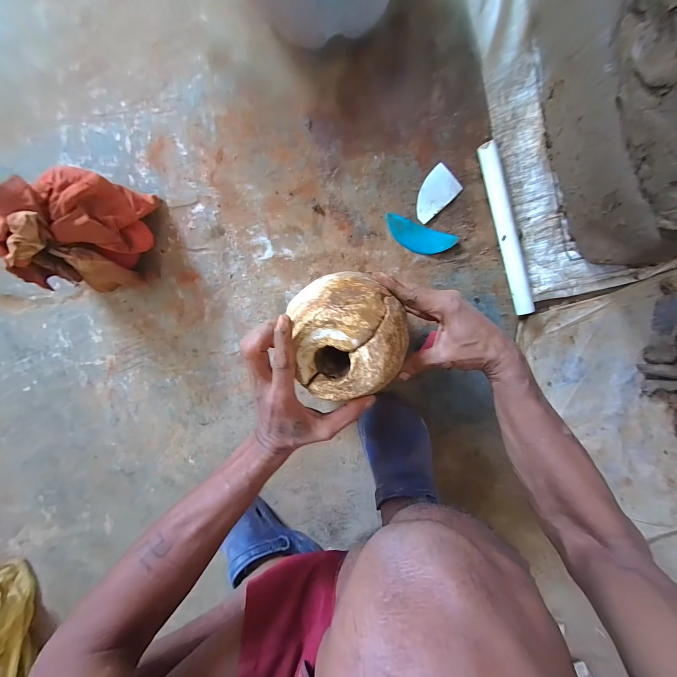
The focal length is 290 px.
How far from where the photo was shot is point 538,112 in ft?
1.428

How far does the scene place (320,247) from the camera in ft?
1.579

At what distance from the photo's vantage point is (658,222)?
31.5 centimetres

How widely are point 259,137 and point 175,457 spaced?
0.577 meters

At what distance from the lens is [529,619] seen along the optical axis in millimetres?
126

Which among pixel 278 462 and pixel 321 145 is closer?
pixel 278 462

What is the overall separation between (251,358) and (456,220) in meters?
0.396

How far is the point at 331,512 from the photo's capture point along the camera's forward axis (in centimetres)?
54.3

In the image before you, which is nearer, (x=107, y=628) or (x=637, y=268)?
(x=107, y=628)

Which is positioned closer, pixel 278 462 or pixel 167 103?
pixel 278 462

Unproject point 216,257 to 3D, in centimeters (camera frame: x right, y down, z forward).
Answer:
(-20.6, -13.7, 49.0)

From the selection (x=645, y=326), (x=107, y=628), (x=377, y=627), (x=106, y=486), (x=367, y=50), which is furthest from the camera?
(x=106, y=486)

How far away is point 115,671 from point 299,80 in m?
0.698

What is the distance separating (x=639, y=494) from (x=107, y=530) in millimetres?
981

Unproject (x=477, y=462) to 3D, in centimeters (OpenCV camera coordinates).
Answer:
(25.0, 22.2, 51.8)

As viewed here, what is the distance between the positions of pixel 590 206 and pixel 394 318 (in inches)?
13.38

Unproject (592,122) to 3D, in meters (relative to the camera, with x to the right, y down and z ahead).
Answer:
(0.312, -0.266, 0.354)

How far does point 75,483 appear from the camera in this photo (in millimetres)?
551

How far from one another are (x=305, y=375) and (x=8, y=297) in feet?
2.000

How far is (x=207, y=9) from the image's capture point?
1.428 feet

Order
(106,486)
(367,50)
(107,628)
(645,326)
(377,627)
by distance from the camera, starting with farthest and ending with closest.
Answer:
(106,486)
(645,326)
(367,50)
(107,628)
(377,627)

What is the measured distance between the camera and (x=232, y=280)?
49.5cm

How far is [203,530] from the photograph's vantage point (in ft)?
0.945
